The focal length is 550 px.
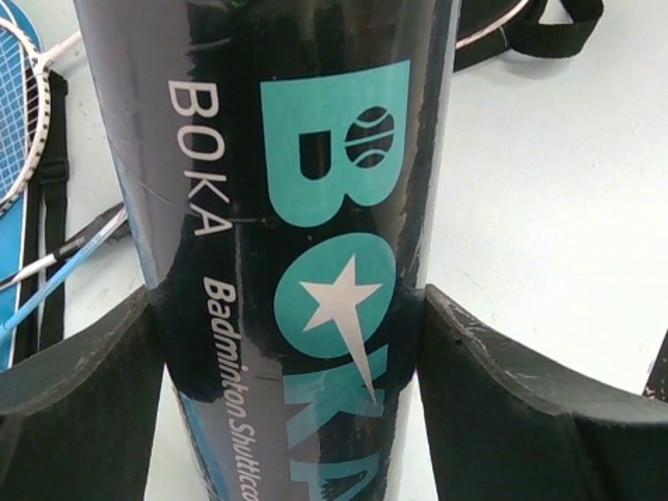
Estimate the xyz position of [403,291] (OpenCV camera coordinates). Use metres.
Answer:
(0.014, 0.008, 0.112)

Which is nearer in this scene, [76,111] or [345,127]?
[345,127]

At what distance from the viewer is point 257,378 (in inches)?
4.35

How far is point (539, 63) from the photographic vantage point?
32.1 centimetres

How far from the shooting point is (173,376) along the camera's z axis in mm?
130

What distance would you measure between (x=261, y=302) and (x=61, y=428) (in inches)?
1.49

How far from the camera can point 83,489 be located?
8.3cm

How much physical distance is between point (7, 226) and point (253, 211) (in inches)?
15.90

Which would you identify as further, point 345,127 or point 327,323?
point 327,323

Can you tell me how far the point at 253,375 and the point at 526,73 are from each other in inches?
10.98

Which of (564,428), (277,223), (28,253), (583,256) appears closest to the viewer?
(564,428)

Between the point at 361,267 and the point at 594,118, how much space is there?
0.262 meters

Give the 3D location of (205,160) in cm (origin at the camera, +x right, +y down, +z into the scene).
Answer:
(-2.0, -1.4, 8.3)

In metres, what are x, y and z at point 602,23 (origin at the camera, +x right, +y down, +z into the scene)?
(0.153, -0.129, 0.313)

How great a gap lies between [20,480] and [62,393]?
0.015 m

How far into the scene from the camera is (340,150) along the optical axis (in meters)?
0.084

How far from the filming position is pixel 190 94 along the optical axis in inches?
3.03

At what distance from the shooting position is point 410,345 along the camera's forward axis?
128 mm

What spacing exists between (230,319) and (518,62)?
0.933 feet

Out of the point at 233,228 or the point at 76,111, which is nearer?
the point at 233,228

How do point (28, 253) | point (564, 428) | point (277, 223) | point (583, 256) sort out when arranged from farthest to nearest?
point (28, 253) → point (583, 256) → point (277, 223) → point (564, 428)

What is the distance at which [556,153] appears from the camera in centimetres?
31.1

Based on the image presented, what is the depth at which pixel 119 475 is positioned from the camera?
0.099 metres
